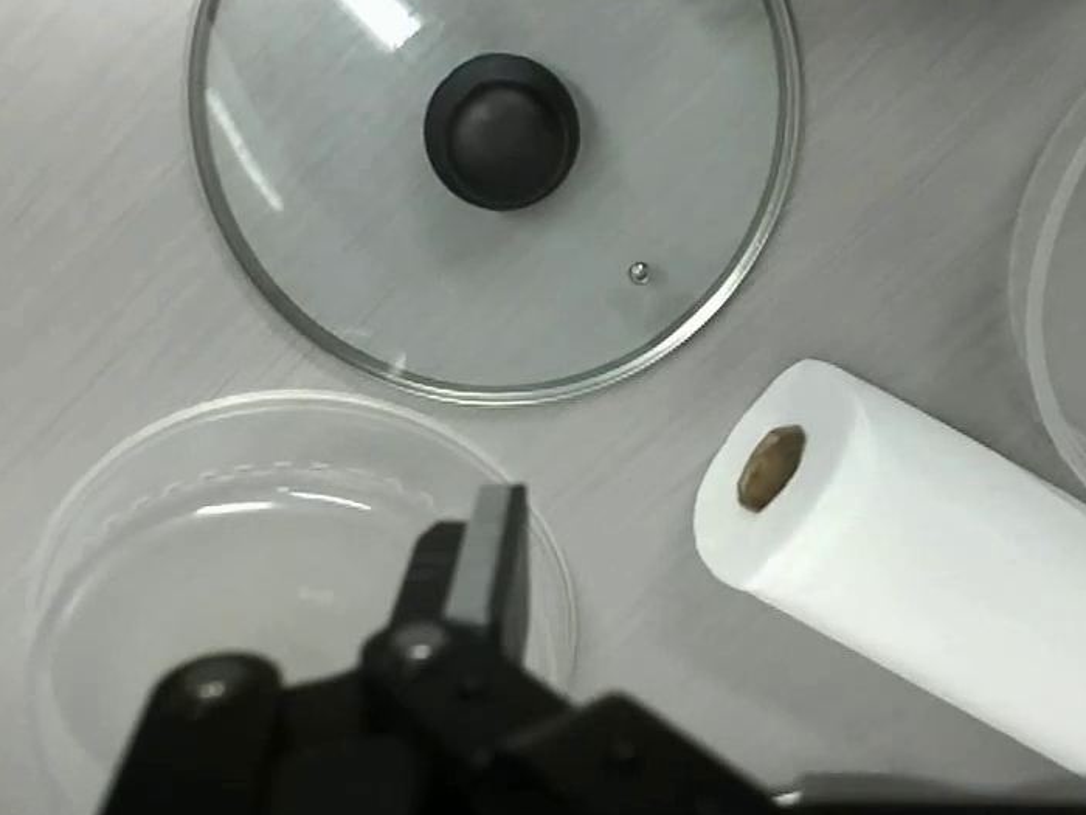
teleop here, will the black knob @ (x=498, y=107) fit between the pads at 10 centimeters open? Answer yes or no.
yes
